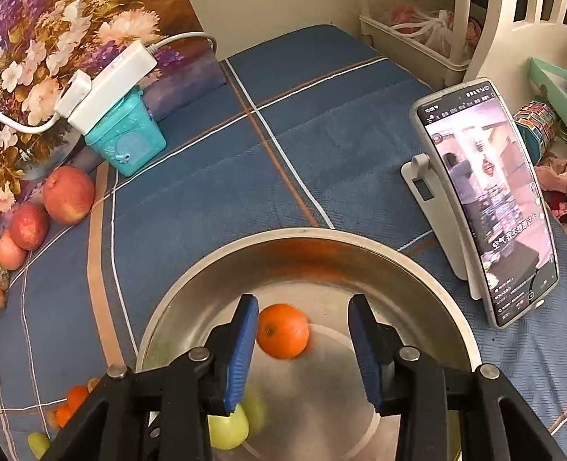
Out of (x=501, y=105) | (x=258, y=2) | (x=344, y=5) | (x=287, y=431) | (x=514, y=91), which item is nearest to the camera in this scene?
(x=501, y=105)

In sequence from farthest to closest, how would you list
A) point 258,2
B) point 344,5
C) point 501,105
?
point 344,5 → point 258,2 → point 501,105

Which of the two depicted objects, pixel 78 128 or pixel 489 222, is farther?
pixel 78 128

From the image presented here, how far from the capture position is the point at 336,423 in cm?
14.8

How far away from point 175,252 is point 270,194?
9.6 centimetres

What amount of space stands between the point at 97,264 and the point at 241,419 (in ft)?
0.705

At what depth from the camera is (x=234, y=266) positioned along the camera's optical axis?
189mm

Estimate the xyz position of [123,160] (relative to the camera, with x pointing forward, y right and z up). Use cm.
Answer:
(27.7, -18.7, 8.0)

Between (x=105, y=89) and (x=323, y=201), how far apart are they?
0.807ft

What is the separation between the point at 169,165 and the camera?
0.928ft

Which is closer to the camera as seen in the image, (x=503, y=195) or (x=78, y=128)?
(x=503, y=195)

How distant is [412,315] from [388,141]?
15.4cm

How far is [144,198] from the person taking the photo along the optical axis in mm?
269

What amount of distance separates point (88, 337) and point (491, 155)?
37.3cm

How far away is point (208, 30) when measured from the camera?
12.88 inches

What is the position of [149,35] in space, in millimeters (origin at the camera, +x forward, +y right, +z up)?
(245, -166, 234)

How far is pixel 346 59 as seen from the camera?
0.985ft

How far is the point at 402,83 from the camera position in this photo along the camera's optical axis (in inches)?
10.21

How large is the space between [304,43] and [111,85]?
273 mm

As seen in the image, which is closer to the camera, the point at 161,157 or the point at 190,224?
the point at 190,224

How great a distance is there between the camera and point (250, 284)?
19.5cm

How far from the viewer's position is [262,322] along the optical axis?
0.535 feet

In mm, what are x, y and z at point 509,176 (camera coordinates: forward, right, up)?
(127, 139, 34)
